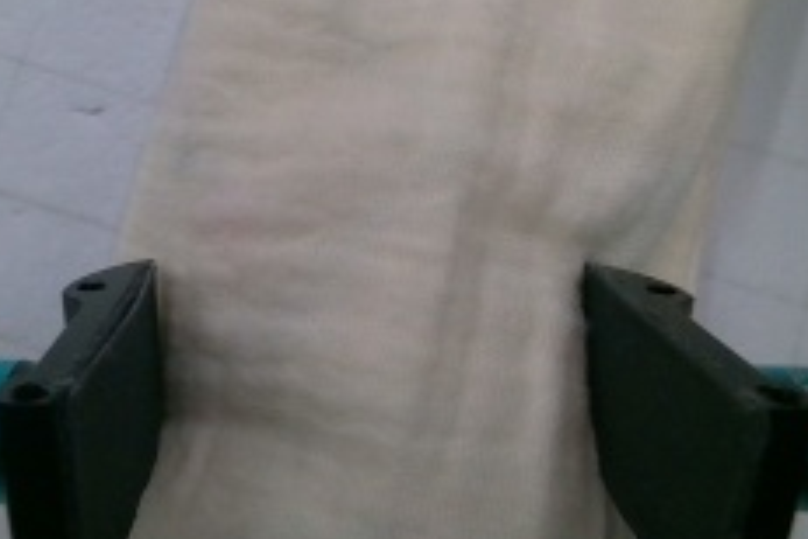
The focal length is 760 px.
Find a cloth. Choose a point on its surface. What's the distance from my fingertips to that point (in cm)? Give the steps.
Where the fingertips would meet: at (358, 333), depth ≈ 11.4 cm
Cloth: at (410, 215), depth ≈ 8.9 cm
Ahead = object depth - fingertip depth = 8.9 - 11.4 = -2.5 cm
Right of the fingertips ≈ 0.4 cm
Down from the fingertips ≈ -1.5 cm
Total distance = √(ahead² + right² + down²) = √((-2.5)² + 0.4² + (-1.5)²) = 2.9 cm
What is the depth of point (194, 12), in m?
0.11
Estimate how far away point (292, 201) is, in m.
0.09
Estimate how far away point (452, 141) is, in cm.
8.9
